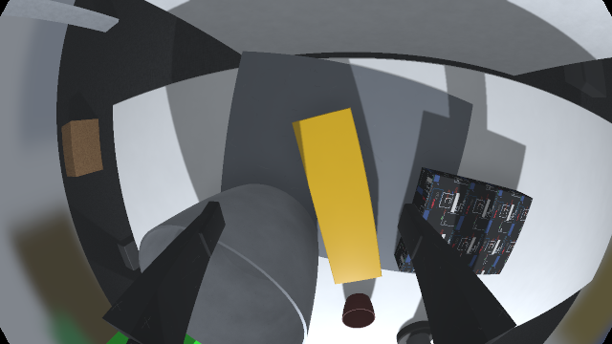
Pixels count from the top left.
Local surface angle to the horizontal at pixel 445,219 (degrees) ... 0
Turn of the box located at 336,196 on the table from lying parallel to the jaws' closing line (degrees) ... 75
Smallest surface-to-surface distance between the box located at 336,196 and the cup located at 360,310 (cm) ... 8
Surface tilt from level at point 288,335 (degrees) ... 90
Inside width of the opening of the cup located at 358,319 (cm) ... 5
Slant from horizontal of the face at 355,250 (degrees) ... 0
